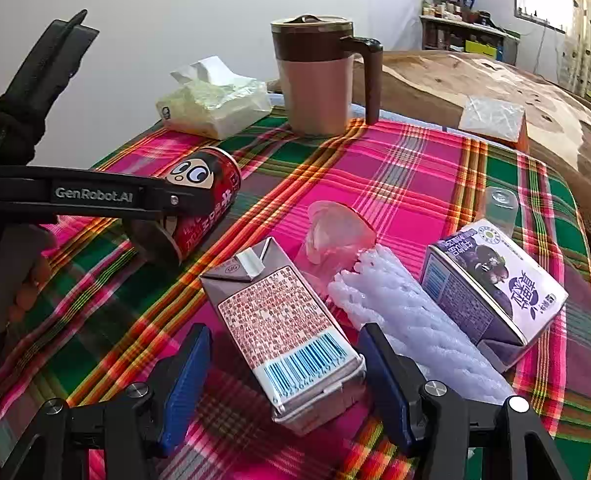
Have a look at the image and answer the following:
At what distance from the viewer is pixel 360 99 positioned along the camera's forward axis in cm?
55.1

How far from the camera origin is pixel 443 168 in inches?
10.37

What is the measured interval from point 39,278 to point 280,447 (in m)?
0.152

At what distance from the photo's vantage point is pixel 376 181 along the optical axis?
25.2 cm

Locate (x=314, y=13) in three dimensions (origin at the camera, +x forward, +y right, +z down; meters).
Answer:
(1.273, 0.113, -1.195)

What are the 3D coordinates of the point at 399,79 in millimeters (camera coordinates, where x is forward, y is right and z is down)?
(639, 256, -395)

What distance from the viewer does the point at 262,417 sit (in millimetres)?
122

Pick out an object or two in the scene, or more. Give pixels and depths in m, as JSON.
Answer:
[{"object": "tabletop", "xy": [412, 160], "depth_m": 0.274}, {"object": "carton", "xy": [284, 322], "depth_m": 0.103}, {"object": "foam sleeve", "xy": [412, 317], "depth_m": 0.121}]

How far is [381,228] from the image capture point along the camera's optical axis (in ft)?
0.680

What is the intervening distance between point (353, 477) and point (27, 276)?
190 millimetres

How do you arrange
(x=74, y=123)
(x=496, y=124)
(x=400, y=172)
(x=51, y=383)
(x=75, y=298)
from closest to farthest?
(x=51, y=383) < (x=75, y=298) < (x=400, y=172) < (x=496, y=124) < (x=74, y=123)

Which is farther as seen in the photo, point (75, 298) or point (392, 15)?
point (392, 15)

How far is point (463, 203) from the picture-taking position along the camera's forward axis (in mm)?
224

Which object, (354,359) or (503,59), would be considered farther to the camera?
(503,59)

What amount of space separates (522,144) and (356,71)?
18.61 inches

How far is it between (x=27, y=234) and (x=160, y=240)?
0.082 meters

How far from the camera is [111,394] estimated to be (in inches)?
5.05

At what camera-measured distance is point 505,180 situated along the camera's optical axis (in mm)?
246
